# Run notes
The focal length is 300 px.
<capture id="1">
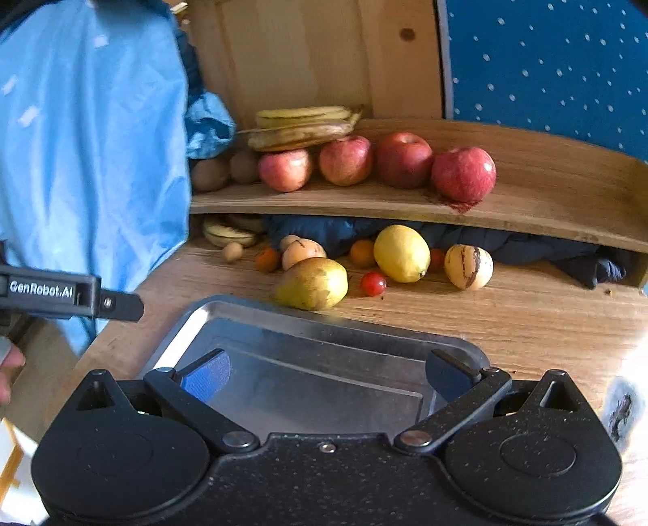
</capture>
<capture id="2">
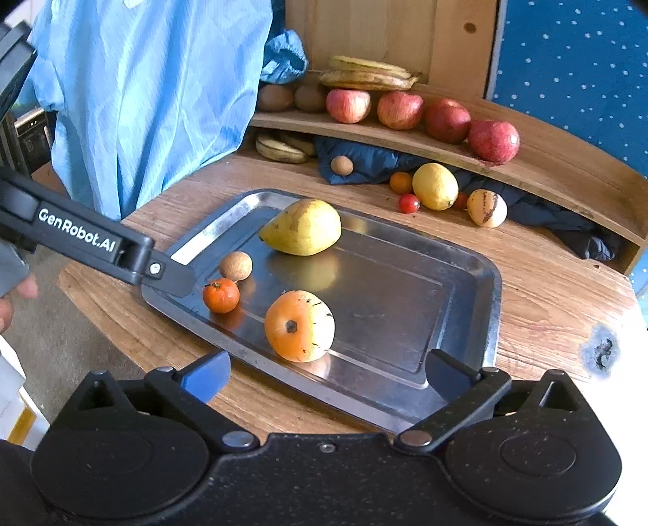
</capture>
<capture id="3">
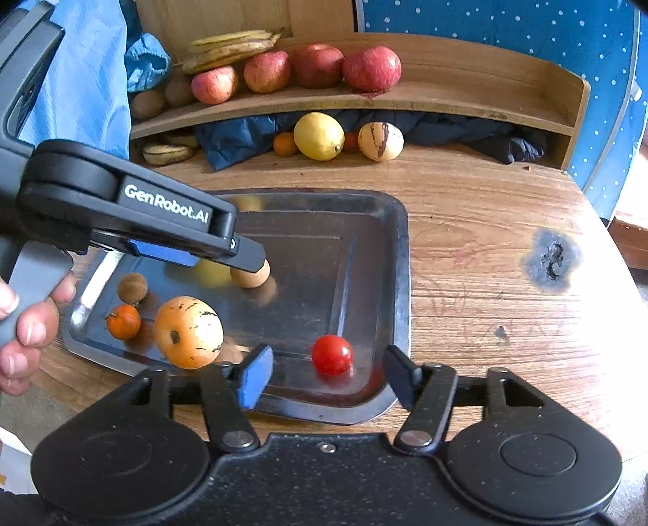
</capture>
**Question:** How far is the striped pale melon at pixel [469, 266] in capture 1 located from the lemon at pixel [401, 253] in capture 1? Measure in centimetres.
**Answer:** The distance separating the striped pale melon at pixel [469, 266] in capture 1 and the lemon at pixel [401, 253] in capture 1 is roughly 6.7 cm.

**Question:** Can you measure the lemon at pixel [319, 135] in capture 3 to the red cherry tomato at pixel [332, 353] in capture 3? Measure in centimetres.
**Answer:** The vector from the lemon at pixel [319, 135] in capture 3 to the red cherry tomato at pixel [332, 353] in capture 3 has a length of 24.2 cm.

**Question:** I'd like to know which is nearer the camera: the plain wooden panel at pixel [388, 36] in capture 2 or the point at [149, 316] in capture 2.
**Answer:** When the plain wooden panel at pixel [388, 36] in capture 2 and the point at [149, 316] in capture 2 are compared by distance to the camera, the closer is the point at [149, 316] in capture 2.

